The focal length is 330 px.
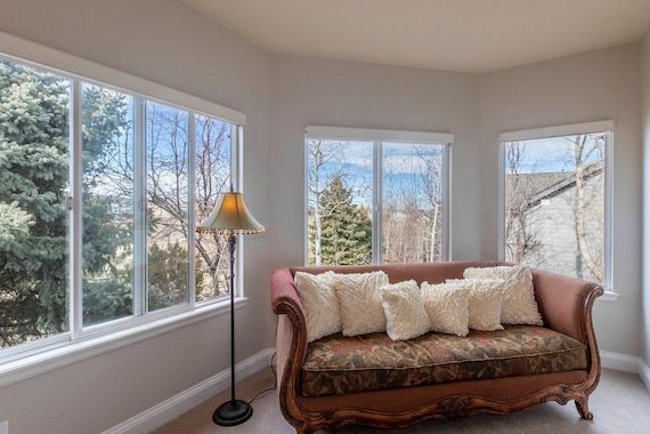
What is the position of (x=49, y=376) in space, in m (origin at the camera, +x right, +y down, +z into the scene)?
(-1.27, 0.74, 1.53)

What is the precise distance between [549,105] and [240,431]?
11.6 feet

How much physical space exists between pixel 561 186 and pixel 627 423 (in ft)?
6.05

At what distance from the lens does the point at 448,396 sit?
5.95 ft

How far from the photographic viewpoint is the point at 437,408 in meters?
1.80

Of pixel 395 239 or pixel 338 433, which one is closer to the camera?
pixel 338 433

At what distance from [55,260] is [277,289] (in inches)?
43.6

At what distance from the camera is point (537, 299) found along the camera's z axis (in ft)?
7.76

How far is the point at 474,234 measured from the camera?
3275 millimetres

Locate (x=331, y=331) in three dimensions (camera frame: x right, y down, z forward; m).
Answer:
(0.04, 0.73, 2.09)

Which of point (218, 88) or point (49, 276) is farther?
point (218, 88)

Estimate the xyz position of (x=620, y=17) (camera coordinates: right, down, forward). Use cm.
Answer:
(207, -139, 230)

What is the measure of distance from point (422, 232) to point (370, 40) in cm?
175

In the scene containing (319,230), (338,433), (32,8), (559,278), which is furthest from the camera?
(319,230)

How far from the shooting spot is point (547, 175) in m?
3.02

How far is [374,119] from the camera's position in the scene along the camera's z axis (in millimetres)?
3063

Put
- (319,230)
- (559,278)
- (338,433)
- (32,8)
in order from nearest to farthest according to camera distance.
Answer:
(32,8) < (338,433) < (559,278) < (319,230)

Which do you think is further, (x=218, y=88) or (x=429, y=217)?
(x=429, y=217)

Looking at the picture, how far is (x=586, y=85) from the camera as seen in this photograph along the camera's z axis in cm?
282

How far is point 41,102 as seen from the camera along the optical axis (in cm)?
158

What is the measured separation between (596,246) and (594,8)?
183cm

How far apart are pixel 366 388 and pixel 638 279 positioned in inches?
97.7

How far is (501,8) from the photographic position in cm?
220
